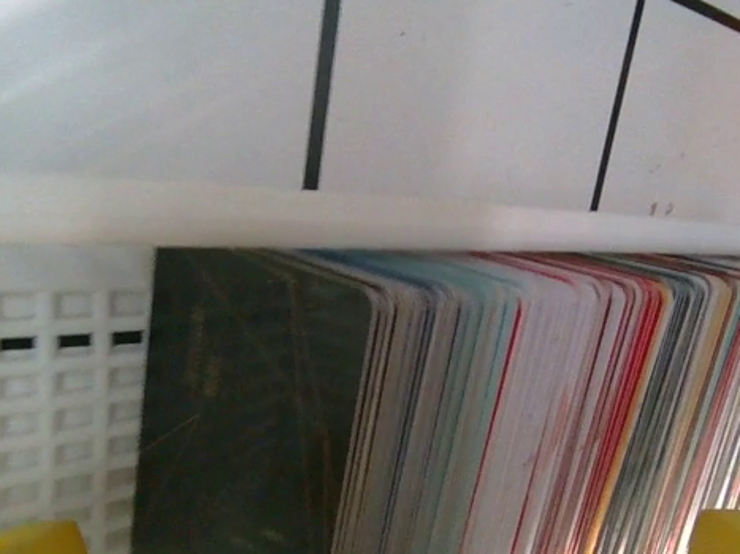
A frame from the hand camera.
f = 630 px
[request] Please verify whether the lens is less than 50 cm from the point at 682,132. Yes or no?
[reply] yes
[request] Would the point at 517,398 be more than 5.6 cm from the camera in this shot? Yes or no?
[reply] yes
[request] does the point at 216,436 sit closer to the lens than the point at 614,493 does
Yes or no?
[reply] yes
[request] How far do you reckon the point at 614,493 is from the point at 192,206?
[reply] 10.5 cm
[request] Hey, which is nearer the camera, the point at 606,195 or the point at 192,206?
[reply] the point at 192,206
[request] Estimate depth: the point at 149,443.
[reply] 12.3 cm
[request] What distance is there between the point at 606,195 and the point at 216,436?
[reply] 14.3 cm
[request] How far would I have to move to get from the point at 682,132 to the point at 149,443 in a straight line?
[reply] 19.0 cm
